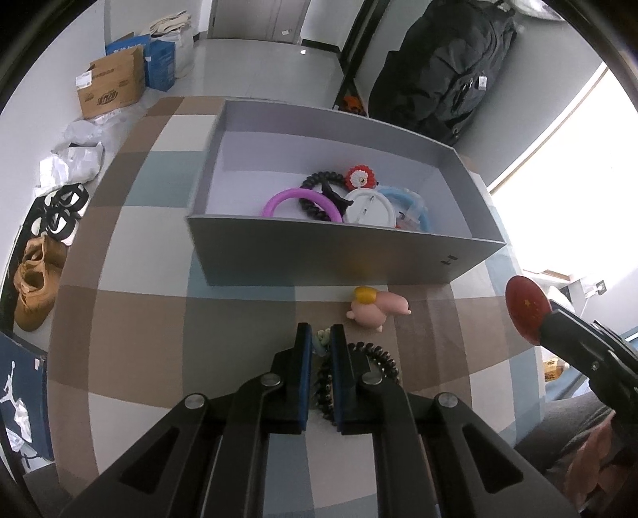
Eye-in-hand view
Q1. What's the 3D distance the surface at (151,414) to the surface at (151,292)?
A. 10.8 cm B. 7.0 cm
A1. B. 7.0 cm

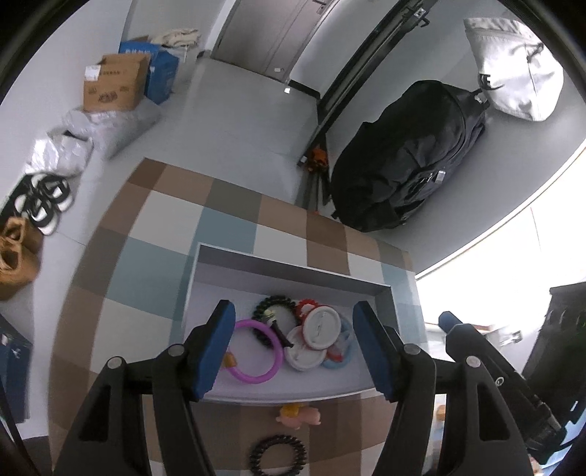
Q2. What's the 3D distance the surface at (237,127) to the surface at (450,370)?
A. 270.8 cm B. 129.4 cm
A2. B. 129.4 cm

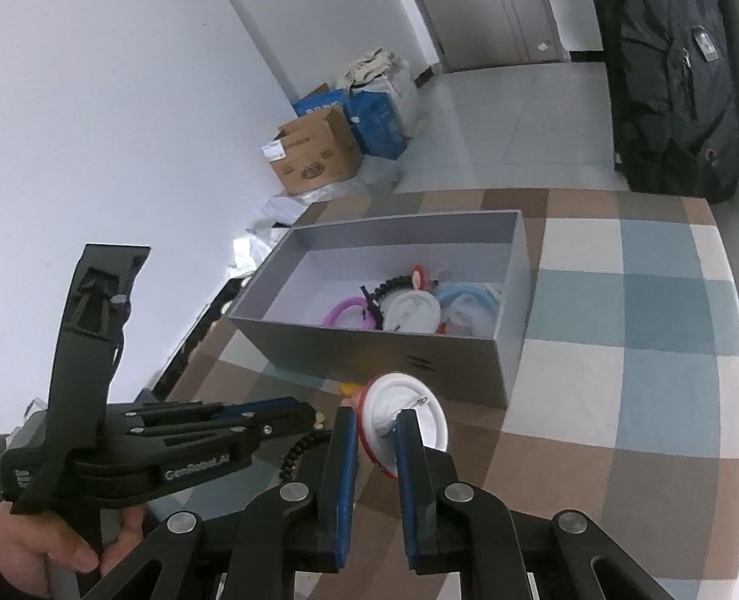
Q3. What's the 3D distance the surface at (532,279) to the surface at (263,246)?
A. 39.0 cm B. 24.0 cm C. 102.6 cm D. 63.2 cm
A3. C. 102.6 cm

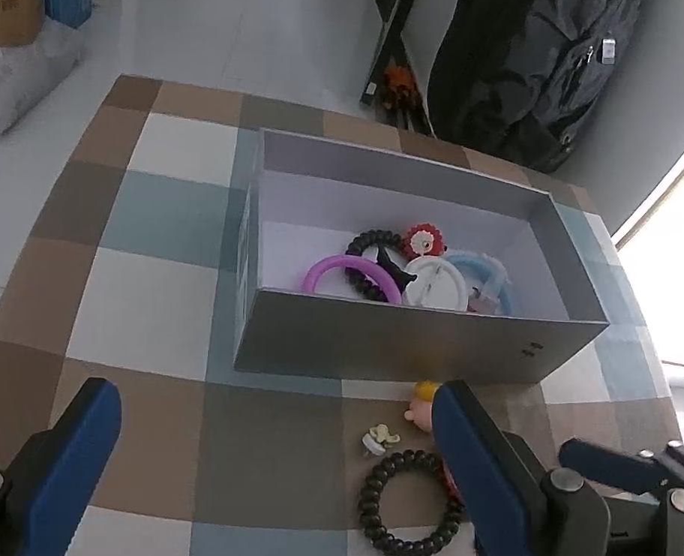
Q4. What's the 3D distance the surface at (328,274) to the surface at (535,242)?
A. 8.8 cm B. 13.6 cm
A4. B. 13.6 cm

